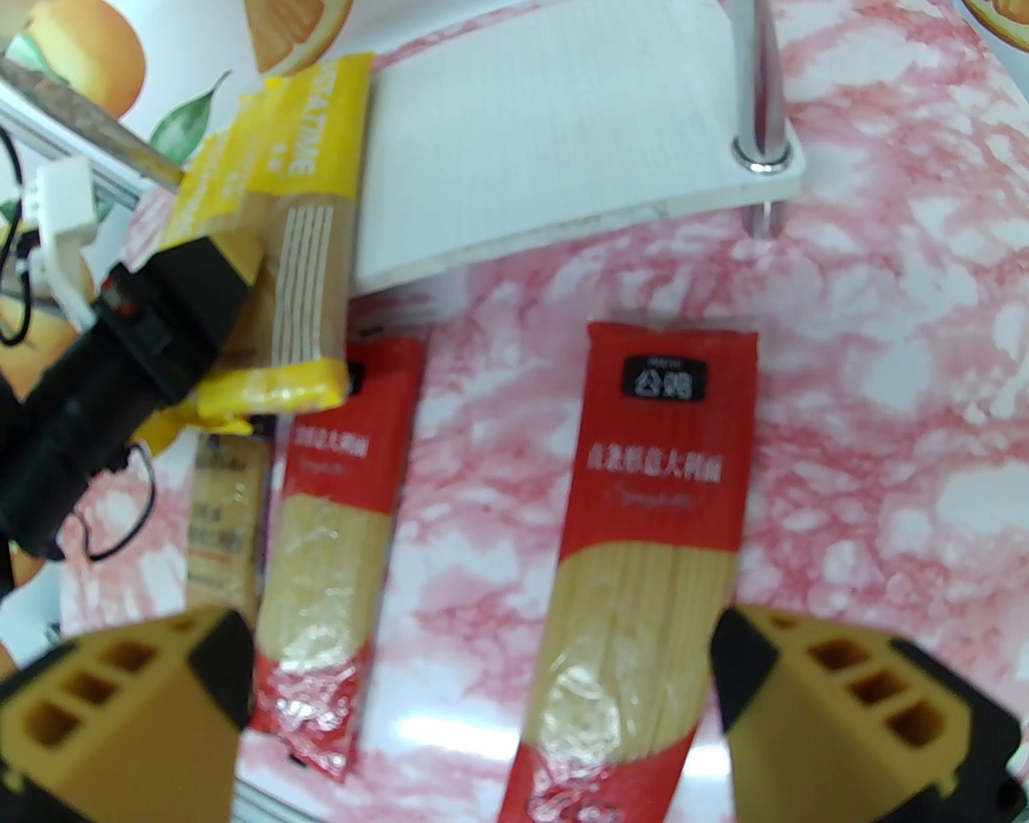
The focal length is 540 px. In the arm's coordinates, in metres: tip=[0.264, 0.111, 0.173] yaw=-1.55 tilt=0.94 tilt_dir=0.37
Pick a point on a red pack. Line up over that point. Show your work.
Red pack: pixel (645, 581)
Spot straight below the gripper: (632, 615)
Gap right in the image ≈ 0.006 m
Gap up in the image ≈ 0.015 m
Image right, in the arm's axes = (cos(yaw), sin(yaw)) = (cos(-1.55), sin(-1.55)) = (0.021, -1.000)
Image up, in the arm's axes = (-sin(yaw), cos(yaw)) = (1.000, 0.021)
Move = gap right × image right + gap up × image up = 0.006 × (0.021, -1.000) + 0.015 × (1.000, 0.021) = (0.015, -0.006) m
New position = tip + move = (0.264, 0.111) + (0.015, -0.006) = (0.279, 0.105) m
Distance to move = √(0.015² + (-0.006)²) = 0.016 m
Lined up before moving (within 0.02 m)? 0.016 < 0.02, so yes
